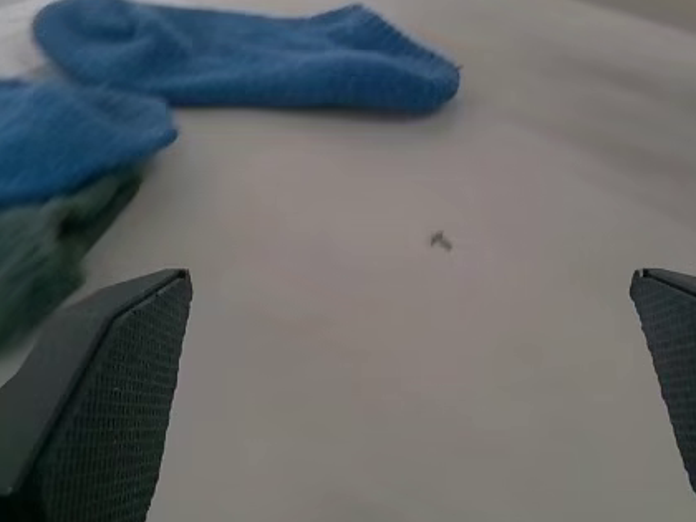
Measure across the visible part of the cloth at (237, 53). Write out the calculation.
Actual size: about 17.0 cm
Endpoints: (41, 45), (451, 63)
Size in the image = sqrt((451 - 41)^2 + (63 - 45)^2) = 410 px
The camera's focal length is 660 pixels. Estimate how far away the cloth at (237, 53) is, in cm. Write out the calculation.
Depth = focal length * actual size / size in the image = 660 * 17.0 / 410 = 27.4 cm
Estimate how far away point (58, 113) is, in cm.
20.1
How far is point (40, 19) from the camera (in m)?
0.270
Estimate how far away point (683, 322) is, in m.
0.088
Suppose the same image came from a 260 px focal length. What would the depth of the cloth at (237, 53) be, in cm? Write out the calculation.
Depth = focal length * actual size / size in the image = 260 * 17.0 / 410 = 10.8 cm
